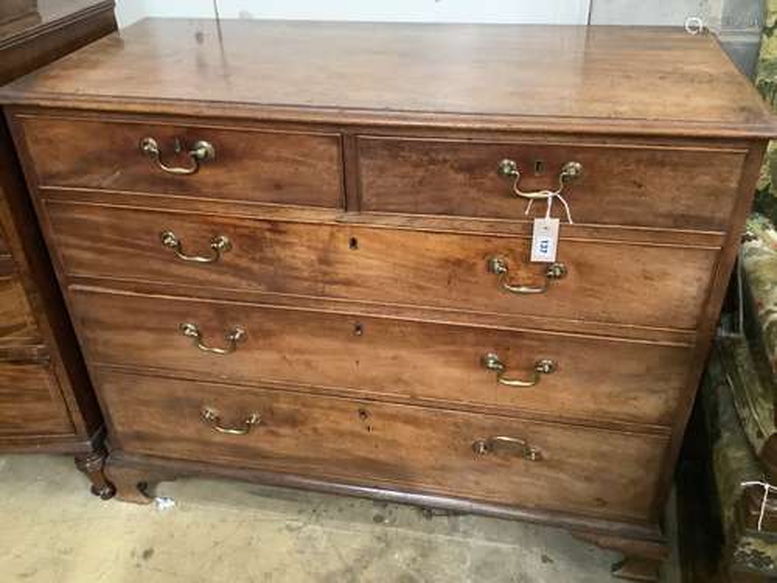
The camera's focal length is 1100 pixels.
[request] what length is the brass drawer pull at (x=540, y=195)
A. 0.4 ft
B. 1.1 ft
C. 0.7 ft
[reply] A
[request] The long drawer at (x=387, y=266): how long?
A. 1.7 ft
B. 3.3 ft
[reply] B
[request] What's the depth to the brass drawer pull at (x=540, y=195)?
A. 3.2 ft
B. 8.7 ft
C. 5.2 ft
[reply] C
